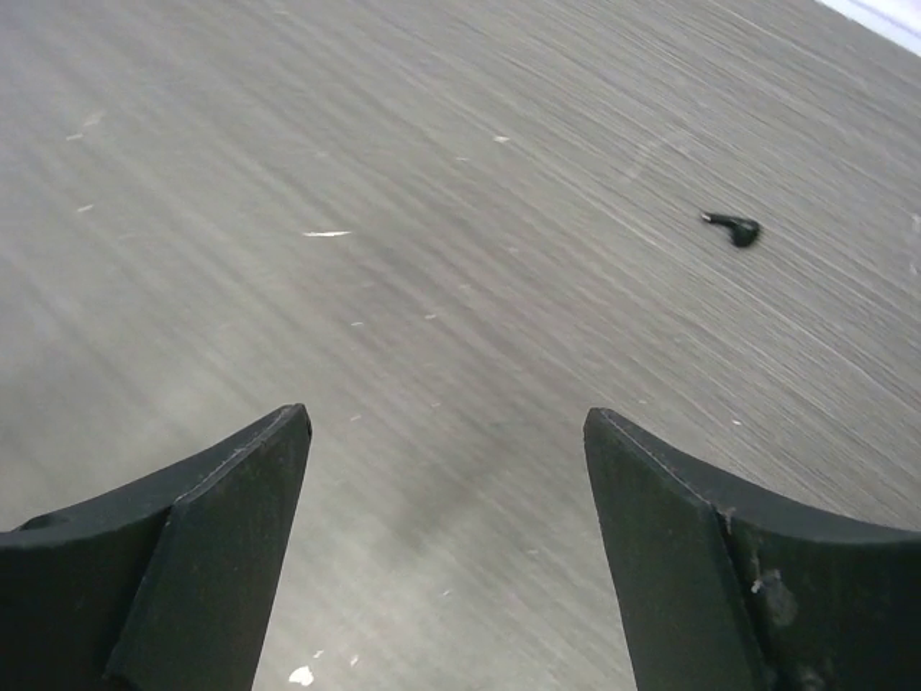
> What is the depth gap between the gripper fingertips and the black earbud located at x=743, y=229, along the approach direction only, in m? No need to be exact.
About 0.18 meters.
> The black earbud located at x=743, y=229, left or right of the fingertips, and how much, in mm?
Right: 167 millimeters.
